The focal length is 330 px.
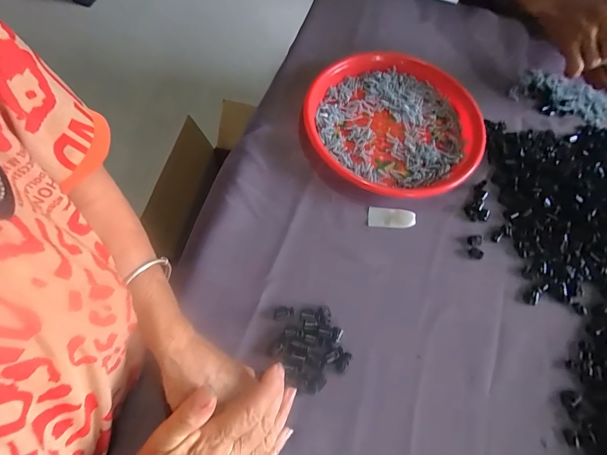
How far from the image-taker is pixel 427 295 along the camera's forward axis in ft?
1.214

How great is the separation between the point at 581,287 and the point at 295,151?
1.231ft

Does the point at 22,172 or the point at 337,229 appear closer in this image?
the point at 22,172

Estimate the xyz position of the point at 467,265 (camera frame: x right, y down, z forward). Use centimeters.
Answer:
(19.4, 4.4, 38.9)

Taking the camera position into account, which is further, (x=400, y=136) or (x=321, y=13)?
(x=321, y=13)

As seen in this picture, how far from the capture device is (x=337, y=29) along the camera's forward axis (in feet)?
2.101

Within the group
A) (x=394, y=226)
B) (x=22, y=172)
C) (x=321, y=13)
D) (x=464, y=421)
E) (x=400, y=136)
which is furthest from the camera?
(x=321, y=13)

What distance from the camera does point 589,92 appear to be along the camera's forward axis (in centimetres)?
49.4

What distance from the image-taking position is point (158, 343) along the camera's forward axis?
0.259 meters

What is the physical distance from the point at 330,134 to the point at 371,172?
0.076 m

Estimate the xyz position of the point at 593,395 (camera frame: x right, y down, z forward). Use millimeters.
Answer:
(292, 169, 331)

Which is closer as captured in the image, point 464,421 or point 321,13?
point 464,421

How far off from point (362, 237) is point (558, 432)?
0.269 metres

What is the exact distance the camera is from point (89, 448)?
260 millimetres

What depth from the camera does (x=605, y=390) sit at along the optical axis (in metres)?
0.330

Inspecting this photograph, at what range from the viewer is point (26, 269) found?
173mm

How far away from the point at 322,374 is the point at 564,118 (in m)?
0.502

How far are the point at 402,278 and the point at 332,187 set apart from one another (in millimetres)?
140

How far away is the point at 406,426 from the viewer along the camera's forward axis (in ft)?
1.049

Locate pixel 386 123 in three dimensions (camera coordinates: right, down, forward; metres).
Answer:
(0.117, -0.146, 0.461)

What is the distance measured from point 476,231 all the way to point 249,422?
33.1 cm

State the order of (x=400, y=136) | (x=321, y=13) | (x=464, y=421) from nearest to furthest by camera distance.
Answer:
1. (x=464, y=421)
2. (x=400, y=136)
3. (x=321, y=13)

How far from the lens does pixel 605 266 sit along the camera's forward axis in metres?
0.387
